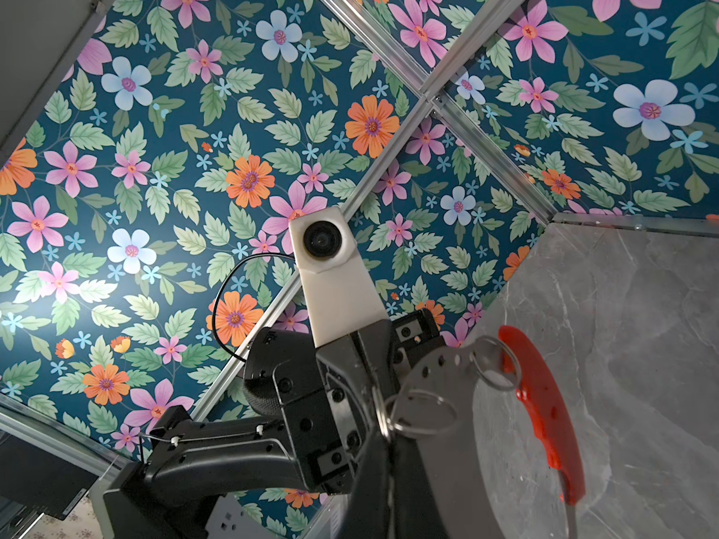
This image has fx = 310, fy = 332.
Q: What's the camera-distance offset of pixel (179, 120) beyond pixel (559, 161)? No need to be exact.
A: 0.11 m
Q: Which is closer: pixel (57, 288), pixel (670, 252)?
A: pixel (670, 252)
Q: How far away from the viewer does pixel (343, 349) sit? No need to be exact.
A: 0.17 m
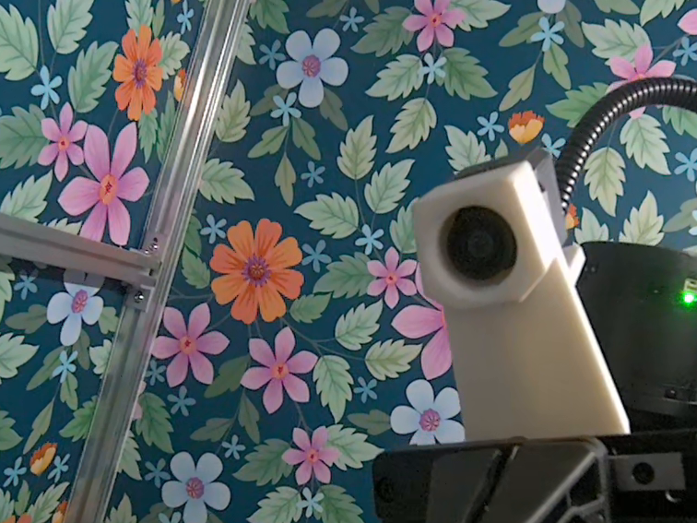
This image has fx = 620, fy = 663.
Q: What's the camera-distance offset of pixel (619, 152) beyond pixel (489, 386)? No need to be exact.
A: 0.51 m
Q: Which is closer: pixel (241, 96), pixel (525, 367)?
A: pixel (525, 367)
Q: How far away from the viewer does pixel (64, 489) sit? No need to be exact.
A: 0.73 m
